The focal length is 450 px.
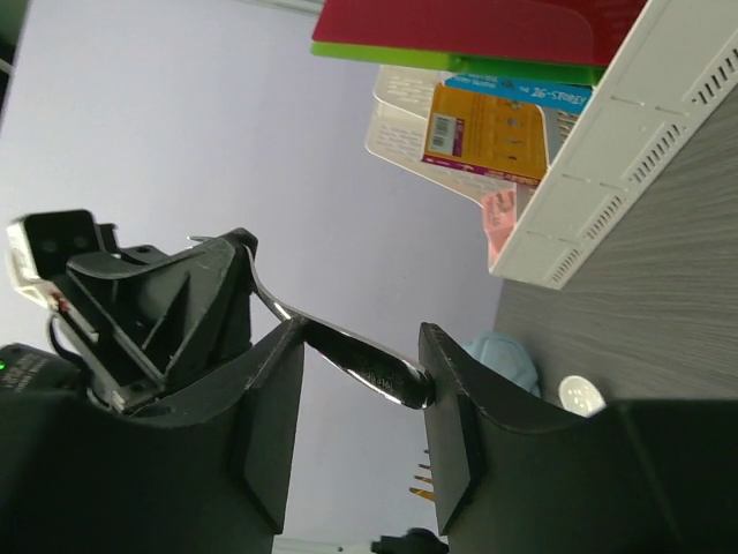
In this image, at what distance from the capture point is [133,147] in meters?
0.79

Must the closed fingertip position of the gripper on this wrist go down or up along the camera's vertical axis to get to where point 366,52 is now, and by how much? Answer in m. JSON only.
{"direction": "up", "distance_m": 0.195}

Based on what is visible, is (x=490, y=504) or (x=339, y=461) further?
(x=339, y=461)

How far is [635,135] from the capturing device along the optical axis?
364 mm

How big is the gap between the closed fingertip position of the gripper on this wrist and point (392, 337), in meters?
0.66

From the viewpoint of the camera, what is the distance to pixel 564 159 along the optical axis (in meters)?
0.40

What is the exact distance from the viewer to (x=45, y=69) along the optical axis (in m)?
0.79

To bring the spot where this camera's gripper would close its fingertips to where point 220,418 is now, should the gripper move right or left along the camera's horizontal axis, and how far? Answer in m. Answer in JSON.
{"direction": "left", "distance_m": 0.020}

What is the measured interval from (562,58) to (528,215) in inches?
5.93

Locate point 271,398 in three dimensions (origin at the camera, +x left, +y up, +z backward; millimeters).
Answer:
(21, -25, -93)

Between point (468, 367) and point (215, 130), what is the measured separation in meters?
0.80

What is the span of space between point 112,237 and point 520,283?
55.4cm

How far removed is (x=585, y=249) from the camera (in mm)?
478

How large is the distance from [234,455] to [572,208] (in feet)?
1.43

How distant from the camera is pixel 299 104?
2.596ft

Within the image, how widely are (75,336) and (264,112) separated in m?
0.64

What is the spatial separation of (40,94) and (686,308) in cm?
99.8

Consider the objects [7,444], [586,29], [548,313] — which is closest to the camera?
[7,444]

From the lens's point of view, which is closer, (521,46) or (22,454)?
(22,454)

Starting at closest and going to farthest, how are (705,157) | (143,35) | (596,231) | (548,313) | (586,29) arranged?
(705,157)
(586,29)
(596,231)
(548,313)
(143,35)

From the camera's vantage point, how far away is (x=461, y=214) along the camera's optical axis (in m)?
0.79

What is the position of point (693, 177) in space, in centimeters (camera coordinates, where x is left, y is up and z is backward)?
(-24.9, 7.7, -34.4)

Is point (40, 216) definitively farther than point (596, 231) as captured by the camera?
No

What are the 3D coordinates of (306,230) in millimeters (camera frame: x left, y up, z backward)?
(114, 81, -795)

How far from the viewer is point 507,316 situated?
2.331 ft

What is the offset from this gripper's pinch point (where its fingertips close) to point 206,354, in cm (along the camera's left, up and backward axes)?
(8.1, -2.2, -8.0)

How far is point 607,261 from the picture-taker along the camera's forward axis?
0.45 metres
